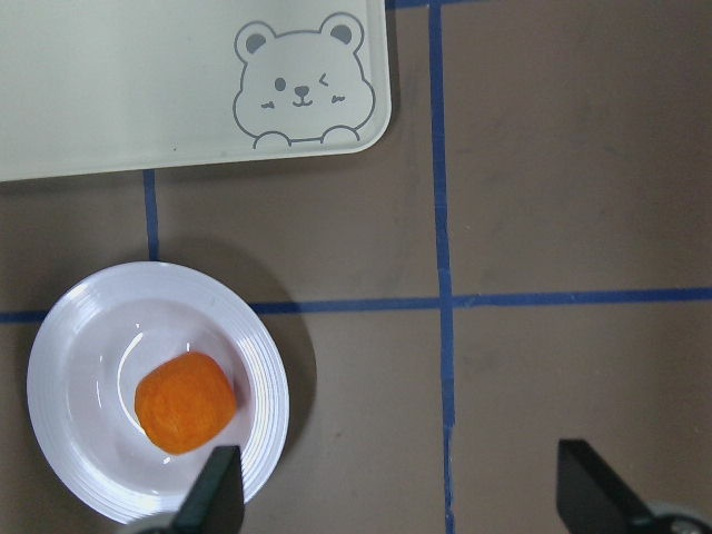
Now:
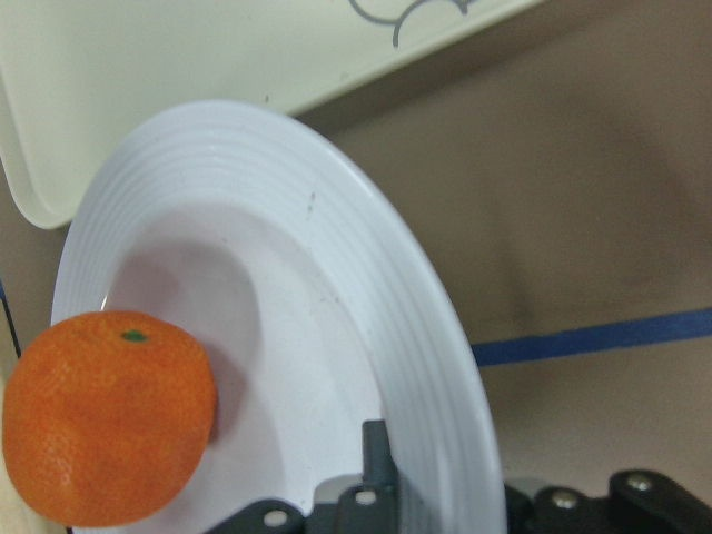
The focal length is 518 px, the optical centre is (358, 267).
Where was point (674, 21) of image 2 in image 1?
[371, 180]
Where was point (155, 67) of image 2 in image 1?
[100, 105]
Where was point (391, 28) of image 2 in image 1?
[253, 138]
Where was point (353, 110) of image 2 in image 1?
[224, 172]
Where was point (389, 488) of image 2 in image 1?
on the gripper
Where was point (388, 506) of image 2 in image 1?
on the gripper
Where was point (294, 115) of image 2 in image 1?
[189, 163]
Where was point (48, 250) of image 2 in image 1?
out of view
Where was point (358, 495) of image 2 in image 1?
on the gripper
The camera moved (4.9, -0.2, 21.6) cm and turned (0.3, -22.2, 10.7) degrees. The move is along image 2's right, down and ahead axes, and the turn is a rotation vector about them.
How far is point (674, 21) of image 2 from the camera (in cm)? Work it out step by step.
Same point in image 1: (371, 180)
Lens distortion: small
With the camera's turn undone = (371, 180) rotated by (-0.3, 22.2, -10.7) degrees = (565, 155)
Parallax in y = 155 − 21 = 134 px
Pixels from centre = 155 − 267 = -112 px
Depth = (focal length × move down − pixels from centre × move ahead) ÷ parallax = (518 × (-0.2) − (-112) × 21.6) ÷ 134 = (-103.6 − (-2419.2)) ÷ 134 = 2315.6 ÷ 134 = 17.3 cm
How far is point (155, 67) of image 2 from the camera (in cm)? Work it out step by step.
Same point in image 1: (100, 105)
Lens distortion: small
With the camera's turn undone = (100, 105) rotated by (-0.3, 22.2, -10.7) degrees = (297, 153)
Parallax in x = 297 − 155 = 142 px
Pixels from centre = 297 − 358 = -61 px
Depth = (focal length × move right − pixels from centre × move ahead) ÷ parallax = (518 × 4.9 − (-61) × 21.6) ÷ 142 = (2538.2 − (-1317.6)) ÷ 142 = 3855.8 ÷ 142 = 27.2 cm
